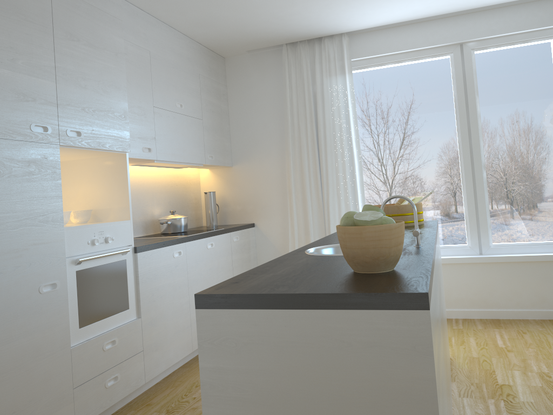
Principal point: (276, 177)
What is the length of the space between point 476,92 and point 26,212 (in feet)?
12.3

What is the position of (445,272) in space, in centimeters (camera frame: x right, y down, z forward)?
(152, 85, 430)

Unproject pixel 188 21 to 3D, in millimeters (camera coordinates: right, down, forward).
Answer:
(-727, -1292, 3962)

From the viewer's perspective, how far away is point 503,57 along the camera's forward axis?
4.26 meters

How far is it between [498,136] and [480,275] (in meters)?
1.24

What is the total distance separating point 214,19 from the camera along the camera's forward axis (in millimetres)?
3970

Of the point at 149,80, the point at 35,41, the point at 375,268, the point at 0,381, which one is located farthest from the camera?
the point at 149,80

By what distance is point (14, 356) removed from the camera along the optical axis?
2.12 metres

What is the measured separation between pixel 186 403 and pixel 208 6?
2803 mm

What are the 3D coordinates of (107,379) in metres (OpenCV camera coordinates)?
(-0.94, 1.13, 2.67)

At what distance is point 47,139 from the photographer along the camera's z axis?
240cm

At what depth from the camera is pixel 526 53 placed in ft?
13.8

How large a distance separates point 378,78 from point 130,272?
294cm

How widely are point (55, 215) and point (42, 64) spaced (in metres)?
0.76

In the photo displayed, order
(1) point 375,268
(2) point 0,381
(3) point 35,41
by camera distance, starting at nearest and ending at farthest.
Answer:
(1) point 375,268, (2) point 0,381, (3) point 35,41

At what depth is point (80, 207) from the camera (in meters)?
3.14

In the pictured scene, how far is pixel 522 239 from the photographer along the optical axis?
418cm

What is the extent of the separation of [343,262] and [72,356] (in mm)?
1620

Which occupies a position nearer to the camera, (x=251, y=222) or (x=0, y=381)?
(x=0, y=381)

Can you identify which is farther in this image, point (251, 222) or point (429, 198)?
point (251, 222)

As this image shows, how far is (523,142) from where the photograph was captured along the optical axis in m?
4.19

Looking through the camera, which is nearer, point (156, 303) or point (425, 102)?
point (156, 303)

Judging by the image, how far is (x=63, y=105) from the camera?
8.29 feet
